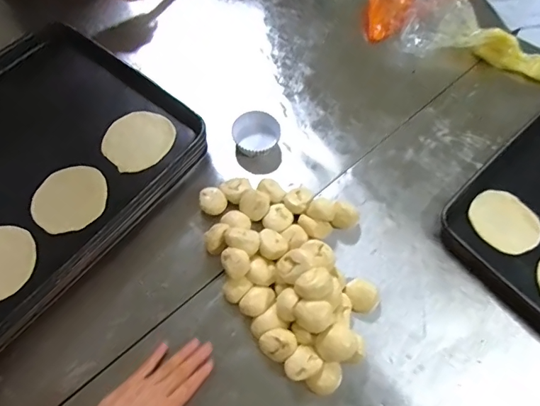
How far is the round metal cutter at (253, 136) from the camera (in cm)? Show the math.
Edge pixels: (231, 133), (280, 133)
True size parallel to the image plane ≈ 8.9 cm
Size in pixels = 280 − 231 = 49 px
Focal length ≈ 410 px
Distance from the camera = focal length × true size ÷ size in pixels = 410 × 8.9 ÷ 49 = 74.5 cm
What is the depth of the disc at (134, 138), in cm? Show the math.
Edge pixels: (101, 141), (174, 141)
True size parallel to the image plane ≈ 12.4 cm
Size in pixels = 174 − 101 = 73 px
Distance from the camera = focal length × true size ÷ size in pixels = 410 × 12.4 ÷ 73 = 69.6 cm
